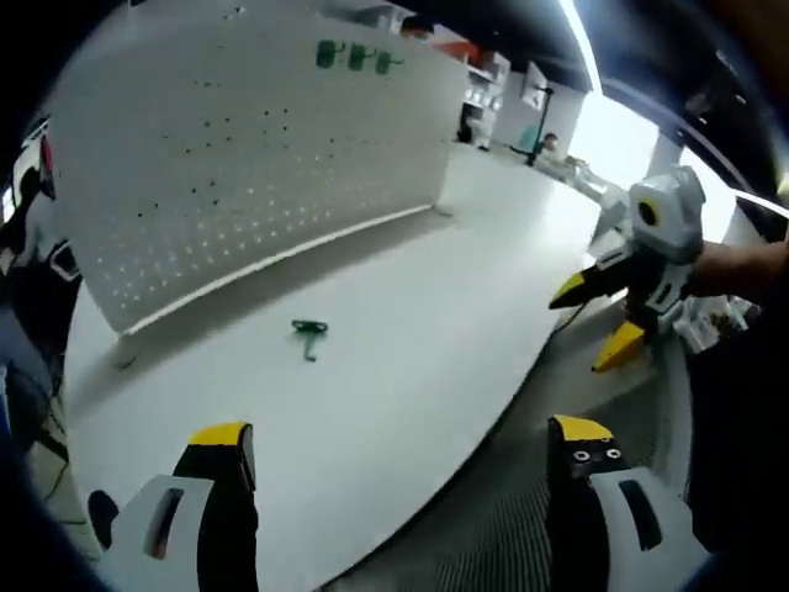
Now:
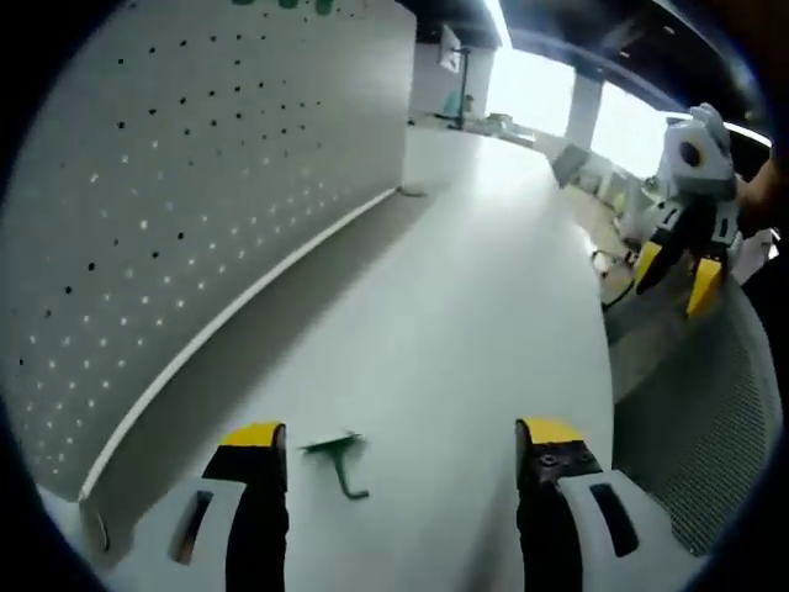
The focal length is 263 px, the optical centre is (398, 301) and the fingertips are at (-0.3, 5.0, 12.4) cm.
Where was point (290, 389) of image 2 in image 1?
[298, 302]
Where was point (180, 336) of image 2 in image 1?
[234, 265]
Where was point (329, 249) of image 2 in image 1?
[353, 239]
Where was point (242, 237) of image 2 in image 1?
[291, 217]
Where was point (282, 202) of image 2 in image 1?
[323, 201]
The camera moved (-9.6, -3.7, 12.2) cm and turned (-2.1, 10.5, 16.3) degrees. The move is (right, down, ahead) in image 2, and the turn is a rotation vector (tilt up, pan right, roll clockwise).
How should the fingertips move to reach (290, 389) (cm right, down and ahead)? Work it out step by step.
Match in image 1: (298, 302)
Lens distortion: too large to triangulate
Depth ≈ 17.9 cm
Right of the camera ≈ -8.2 cm
Down from the camera ≈ 6.6 cm
Offset = (right, down, depth) - fingertips = (-8.2, 6.6, 17.9) - (-0.3, 5.0, 12.4) = (-7.9, 1.6, 5.5) cm
Between the fingers? no
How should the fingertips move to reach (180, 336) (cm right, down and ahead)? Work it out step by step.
Match in image 1: (234, 265)
Lens distortion: too large to triangulate
Depth ≈ 17.1 cm
Right of the camera ≈ -19.2 cm
Down from the camera ≈ 3.1 cm
Offset = (right, down, depth) - fingertips = (-19.2, 3.1, 17.1) - (-0.3, 5.0, 12.4) = (-18.9, -1.9, 4.7) cm
Between the fingers? no
